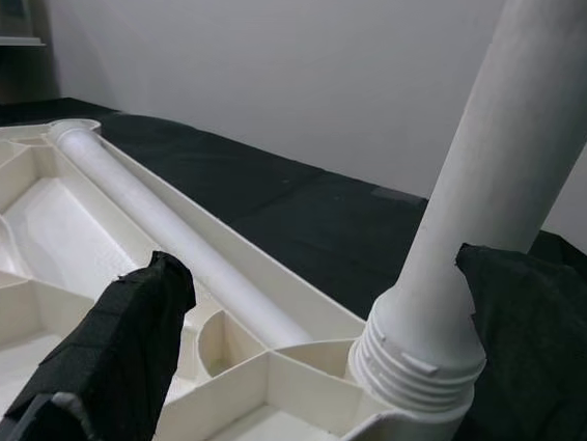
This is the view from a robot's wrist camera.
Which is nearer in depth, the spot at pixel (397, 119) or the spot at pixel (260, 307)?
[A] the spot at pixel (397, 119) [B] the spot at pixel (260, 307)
[B]
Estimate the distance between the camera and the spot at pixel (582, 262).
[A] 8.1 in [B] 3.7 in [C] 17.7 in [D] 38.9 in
[C]
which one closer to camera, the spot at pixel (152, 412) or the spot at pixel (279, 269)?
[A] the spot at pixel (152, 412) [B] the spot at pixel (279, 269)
[A]
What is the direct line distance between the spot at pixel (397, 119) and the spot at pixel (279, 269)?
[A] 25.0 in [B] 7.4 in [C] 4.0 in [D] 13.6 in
[D]
